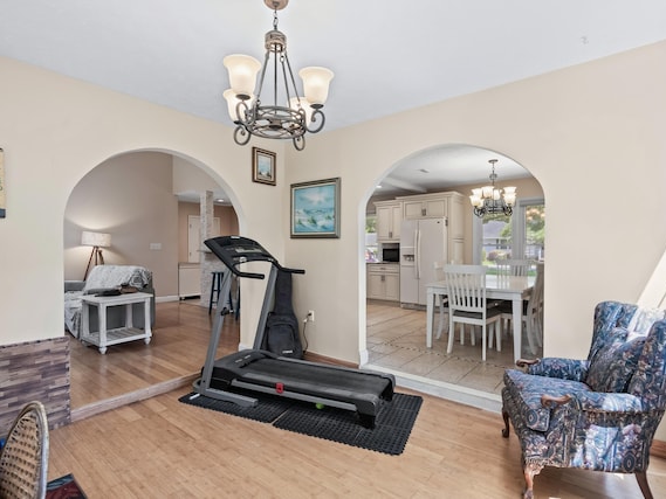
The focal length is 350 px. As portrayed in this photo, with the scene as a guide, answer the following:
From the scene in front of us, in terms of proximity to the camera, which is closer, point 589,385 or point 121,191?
point 589,385

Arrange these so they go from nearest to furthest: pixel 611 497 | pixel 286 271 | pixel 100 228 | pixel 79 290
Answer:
1. pixel 611 497
2. pixel 286 271
3. pixel 79 290
4. pixel 100 228

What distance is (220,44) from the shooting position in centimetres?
217

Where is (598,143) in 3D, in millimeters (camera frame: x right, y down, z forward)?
(1806, -724, 2352)

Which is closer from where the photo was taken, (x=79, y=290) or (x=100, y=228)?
(x=79, y=290)

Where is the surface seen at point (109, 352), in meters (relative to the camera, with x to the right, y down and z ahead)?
(-2.59, 1.19, 4.06)

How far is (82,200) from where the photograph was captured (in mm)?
6297

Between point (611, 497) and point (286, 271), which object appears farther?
point (286, 271)

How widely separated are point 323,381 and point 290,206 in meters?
2.13

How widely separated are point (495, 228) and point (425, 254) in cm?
148

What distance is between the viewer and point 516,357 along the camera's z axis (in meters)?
3.41

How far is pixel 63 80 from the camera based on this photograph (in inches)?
101

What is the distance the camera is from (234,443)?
2.30 meters

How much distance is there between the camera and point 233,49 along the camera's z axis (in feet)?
7.31

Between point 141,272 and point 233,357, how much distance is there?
2364mm

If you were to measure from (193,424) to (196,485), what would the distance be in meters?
0.69

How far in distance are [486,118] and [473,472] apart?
251 cm

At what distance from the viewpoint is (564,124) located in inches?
97.1

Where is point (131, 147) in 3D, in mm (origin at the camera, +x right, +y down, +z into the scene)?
(-1691, -855, 2940)

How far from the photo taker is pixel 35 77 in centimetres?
246

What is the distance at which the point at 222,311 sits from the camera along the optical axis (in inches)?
113

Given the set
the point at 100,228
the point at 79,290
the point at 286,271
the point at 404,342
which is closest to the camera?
the point at 286,271

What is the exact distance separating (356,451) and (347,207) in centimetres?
226
